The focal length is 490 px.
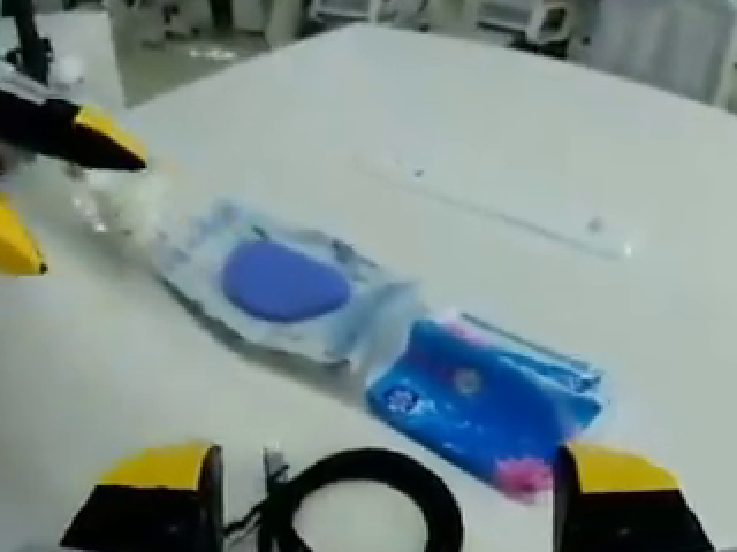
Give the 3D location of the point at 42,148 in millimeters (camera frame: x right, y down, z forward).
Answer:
(-176, -64, 212)

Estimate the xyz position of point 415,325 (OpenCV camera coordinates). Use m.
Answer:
(0.029, 0.031, 0.298)

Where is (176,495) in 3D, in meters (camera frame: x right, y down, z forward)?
(-0.037, 0.044, 0.083)

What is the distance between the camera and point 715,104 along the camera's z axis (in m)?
1.139

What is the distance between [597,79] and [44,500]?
3.287 feet

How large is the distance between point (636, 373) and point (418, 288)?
6.89 inches

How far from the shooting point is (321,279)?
37.9 cm

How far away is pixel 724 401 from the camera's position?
0.921 ft

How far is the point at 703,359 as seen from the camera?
12.25 inches

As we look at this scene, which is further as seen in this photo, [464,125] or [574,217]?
[464,125]

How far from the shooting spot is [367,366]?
31.6 cm

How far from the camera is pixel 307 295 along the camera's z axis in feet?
1.197

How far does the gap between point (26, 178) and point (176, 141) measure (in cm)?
23.1

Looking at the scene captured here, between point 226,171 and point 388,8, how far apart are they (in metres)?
2.741

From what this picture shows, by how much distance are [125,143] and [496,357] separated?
248 mm

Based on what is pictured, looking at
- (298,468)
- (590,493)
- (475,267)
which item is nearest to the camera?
(590,493)

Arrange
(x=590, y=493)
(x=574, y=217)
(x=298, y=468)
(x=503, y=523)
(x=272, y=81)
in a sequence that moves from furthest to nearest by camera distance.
(x=272, y=81) > (x=574, y=217) > (x=298, y=468) > (x=503, y=523) > (x=590, y=493)

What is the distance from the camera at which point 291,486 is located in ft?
0.814

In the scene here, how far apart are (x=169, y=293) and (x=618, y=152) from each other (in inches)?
21.90

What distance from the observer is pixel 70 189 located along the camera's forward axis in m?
0.515

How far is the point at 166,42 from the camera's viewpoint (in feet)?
12.944

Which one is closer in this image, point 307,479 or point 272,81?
point 307,479

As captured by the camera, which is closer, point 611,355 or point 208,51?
point 611,355
